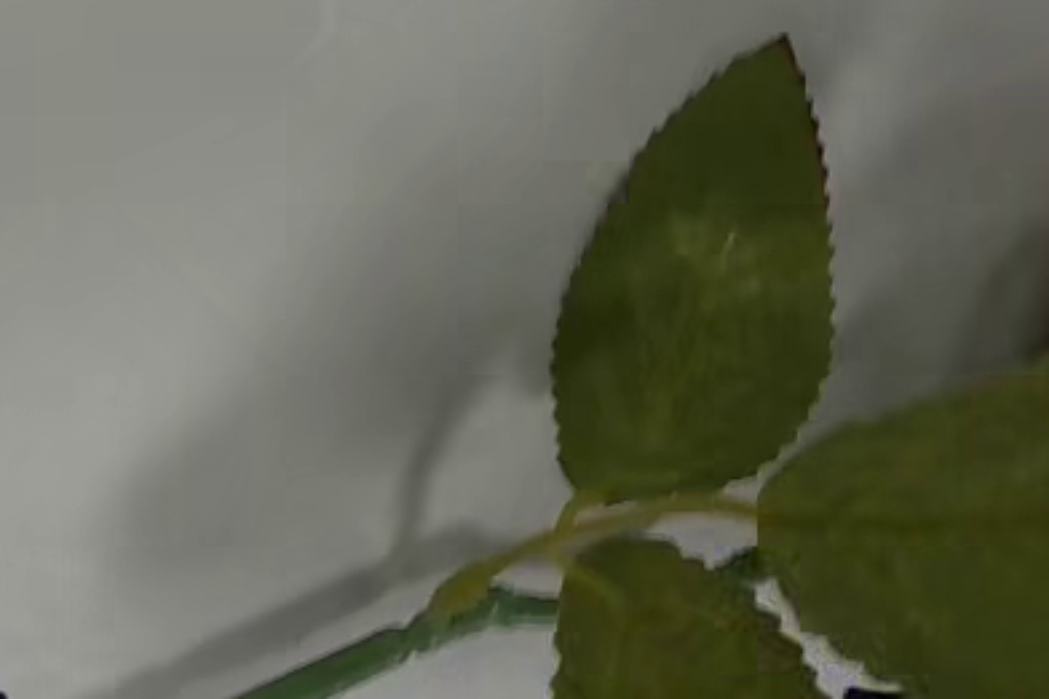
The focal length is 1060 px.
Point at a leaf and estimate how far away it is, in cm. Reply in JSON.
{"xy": [707, 314], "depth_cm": 13.2}
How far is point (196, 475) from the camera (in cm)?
13.0
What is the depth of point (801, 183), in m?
0.13
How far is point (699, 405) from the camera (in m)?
0.14
